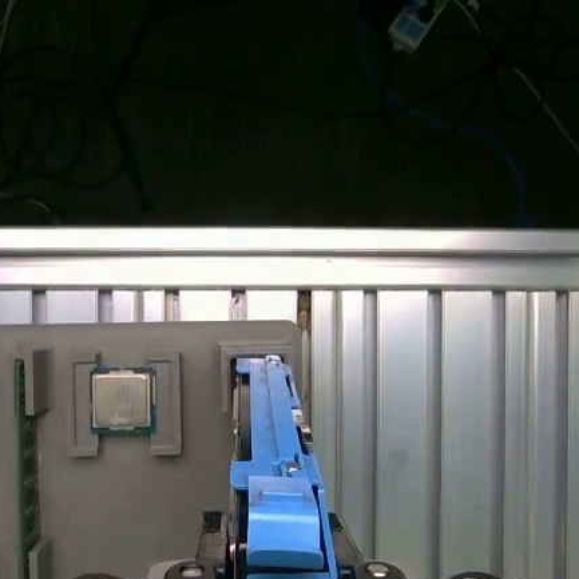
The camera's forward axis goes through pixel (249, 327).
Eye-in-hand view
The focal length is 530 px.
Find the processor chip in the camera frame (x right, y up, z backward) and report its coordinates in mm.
[-71, -37, -296]
